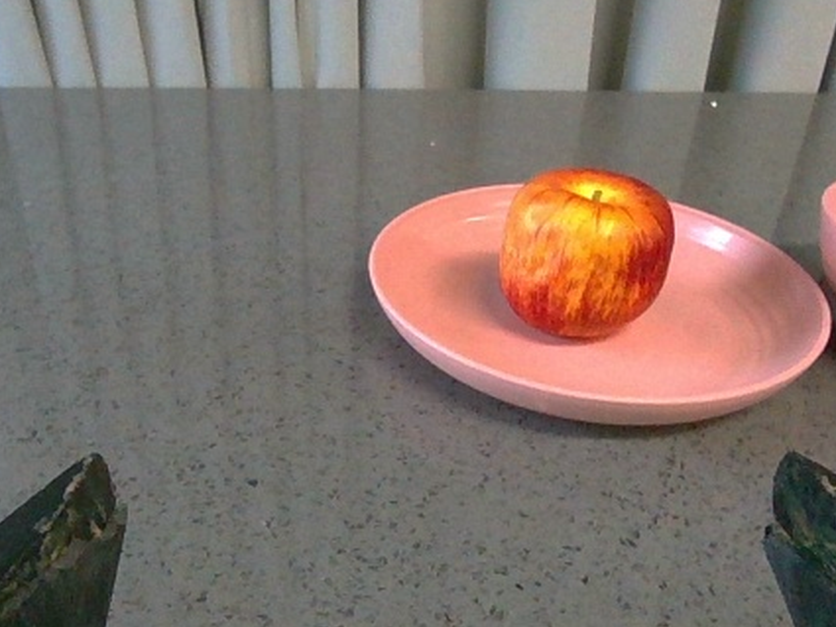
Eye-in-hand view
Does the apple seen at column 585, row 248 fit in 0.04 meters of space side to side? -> no
